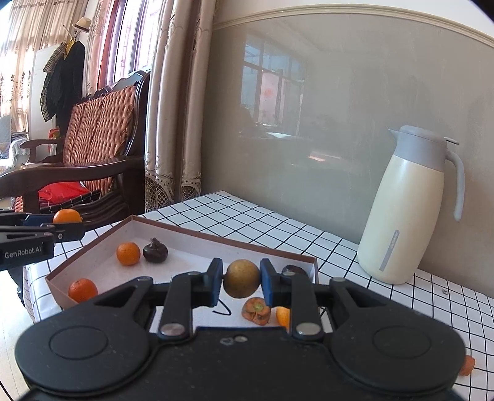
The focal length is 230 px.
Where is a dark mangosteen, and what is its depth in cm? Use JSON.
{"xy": [155, 250], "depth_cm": 34.6}
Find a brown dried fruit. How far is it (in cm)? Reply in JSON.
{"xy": [256, 311], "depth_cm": 25.9}
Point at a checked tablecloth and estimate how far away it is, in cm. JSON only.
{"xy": [262, 222], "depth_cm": 53.5}
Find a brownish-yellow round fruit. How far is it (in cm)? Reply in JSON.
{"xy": [241, 278], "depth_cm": 12.3}
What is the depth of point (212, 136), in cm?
71.4
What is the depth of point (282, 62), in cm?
50.6
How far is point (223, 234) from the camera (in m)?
0.469
